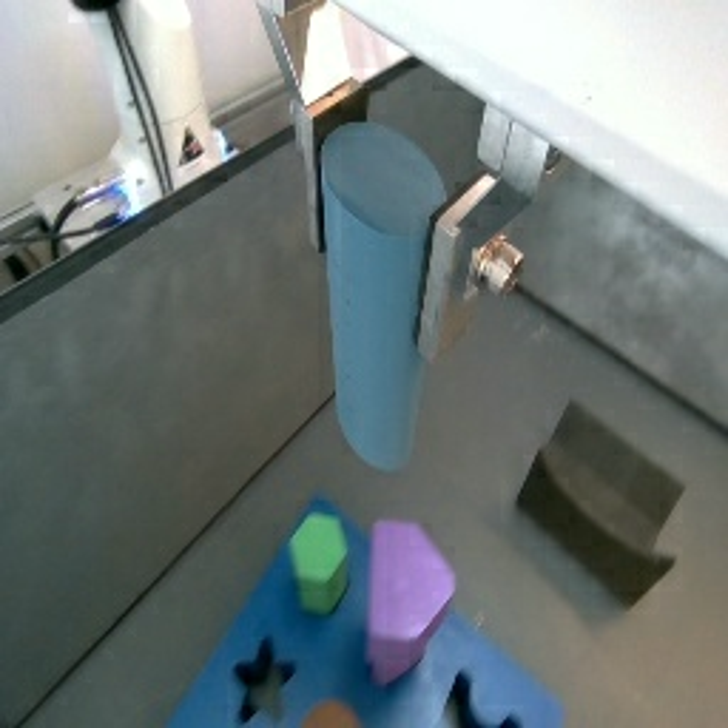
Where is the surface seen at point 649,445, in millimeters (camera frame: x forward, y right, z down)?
(496, 331, 66)

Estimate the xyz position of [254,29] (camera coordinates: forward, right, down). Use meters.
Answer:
(0.953, -0.217, -0.546)

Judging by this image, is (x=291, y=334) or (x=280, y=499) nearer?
(x=280, y=499)

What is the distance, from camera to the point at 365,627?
0.347m

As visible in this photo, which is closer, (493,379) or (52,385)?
(52,385)

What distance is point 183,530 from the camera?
421 mm

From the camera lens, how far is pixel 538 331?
584mm

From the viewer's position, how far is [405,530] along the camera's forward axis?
0.280 m

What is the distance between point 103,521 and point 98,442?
5.2 cm

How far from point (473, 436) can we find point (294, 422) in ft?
0.655

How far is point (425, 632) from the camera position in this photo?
10.16 inches

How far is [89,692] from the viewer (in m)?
0.363

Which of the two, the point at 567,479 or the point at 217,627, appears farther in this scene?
the point at 567,479

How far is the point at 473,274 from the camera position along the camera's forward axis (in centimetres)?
11.9

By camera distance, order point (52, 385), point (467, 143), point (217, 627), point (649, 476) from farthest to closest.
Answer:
point (467, 143) → point (649, 476) → point (217, 627) → point (52, 385)

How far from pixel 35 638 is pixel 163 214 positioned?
291 millimetres

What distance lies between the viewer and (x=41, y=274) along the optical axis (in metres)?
0.379

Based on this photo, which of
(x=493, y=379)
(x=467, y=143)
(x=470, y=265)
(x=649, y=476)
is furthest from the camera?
(x=467, y=143)

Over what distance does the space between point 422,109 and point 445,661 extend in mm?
504

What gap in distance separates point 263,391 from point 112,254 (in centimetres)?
17.0

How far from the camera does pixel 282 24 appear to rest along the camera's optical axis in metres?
0.117

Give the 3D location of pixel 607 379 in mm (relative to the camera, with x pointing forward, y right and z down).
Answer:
(543, 309, 12)

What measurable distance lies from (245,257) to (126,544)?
233mm
